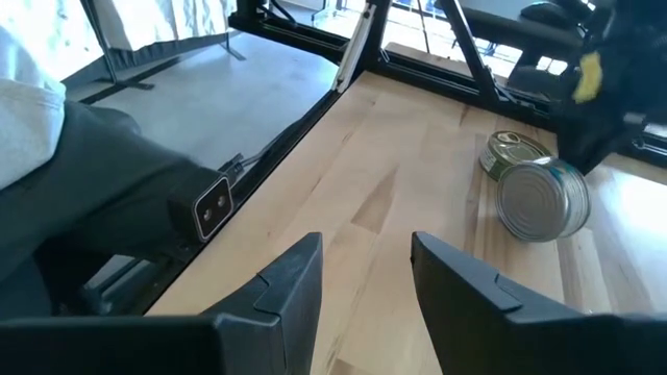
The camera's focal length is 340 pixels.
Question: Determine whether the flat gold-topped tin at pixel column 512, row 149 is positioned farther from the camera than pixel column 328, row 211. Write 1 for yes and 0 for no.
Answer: 1

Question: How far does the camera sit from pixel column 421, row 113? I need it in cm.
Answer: Looks like 53.0 cm.

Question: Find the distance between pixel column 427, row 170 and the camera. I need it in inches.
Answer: I'd say 16.6 in.

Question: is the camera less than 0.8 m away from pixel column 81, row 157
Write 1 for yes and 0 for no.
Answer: 1

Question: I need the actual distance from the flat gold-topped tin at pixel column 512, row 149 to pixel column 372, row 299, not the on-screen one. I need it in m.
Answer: Looks like 0.284 m.

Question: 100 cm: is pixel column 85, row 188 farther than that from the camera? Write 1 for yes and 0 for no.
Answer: 0

